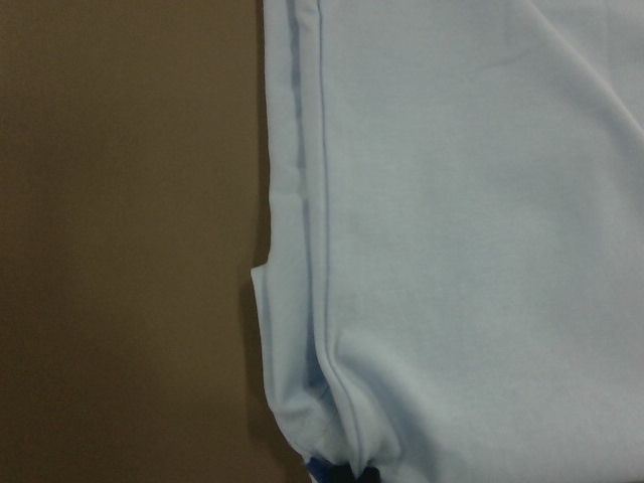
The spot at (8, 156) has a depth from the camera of 19.3 centimeters.
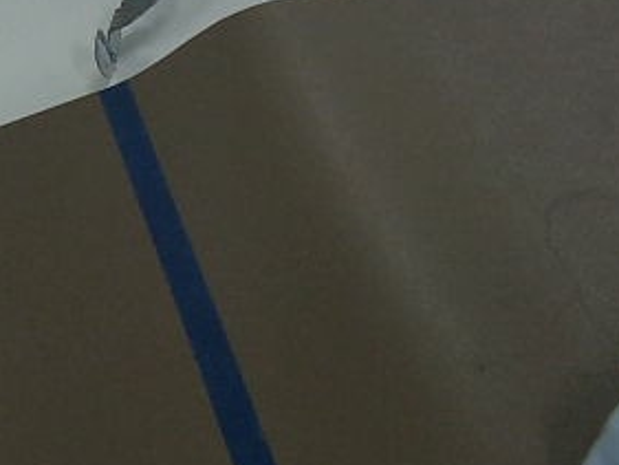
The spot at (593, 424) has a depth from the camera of 25.7 centimeters.
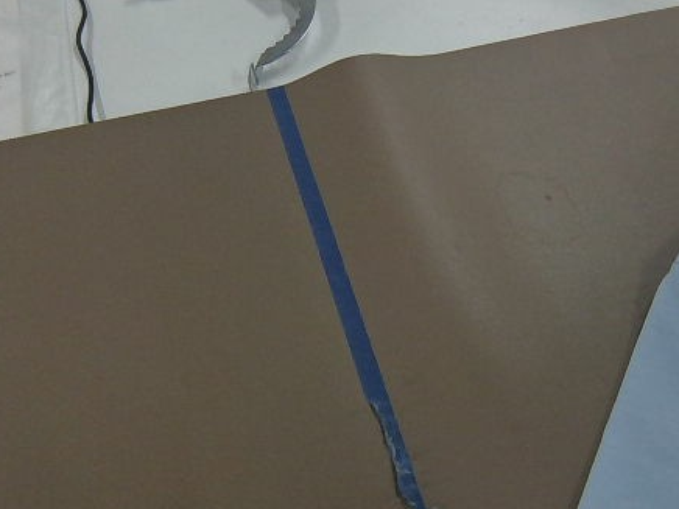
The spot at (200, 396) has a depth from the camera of 26.1 centimeters.
